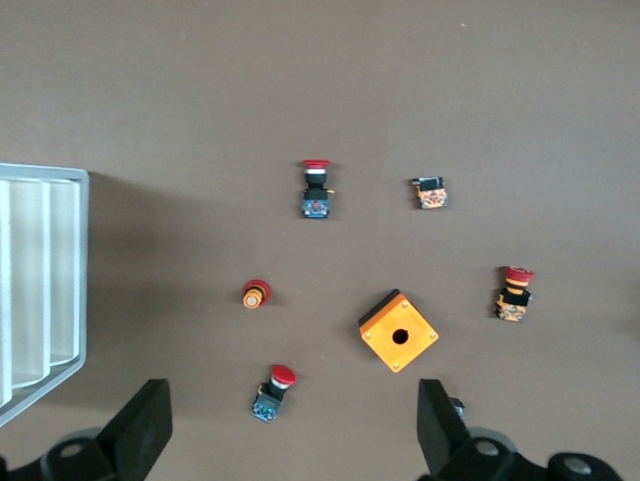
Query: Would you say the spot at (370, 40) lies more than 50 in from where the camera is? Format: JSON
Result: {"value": false}
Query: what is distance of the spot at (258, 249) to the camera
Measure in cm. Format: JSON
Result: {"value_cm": 60.4}
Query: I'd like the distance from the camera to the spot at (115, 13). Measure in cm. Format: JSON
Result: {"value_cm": 56.7}
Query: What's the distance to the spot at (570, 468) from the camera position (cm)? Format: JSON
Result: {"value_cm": 9.5}
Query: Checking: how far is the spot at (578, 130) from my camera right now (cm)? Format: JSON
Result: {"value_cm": 58.1}
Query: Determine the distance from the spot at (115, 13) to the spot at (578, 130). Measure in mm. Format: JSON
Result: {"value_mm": 652}
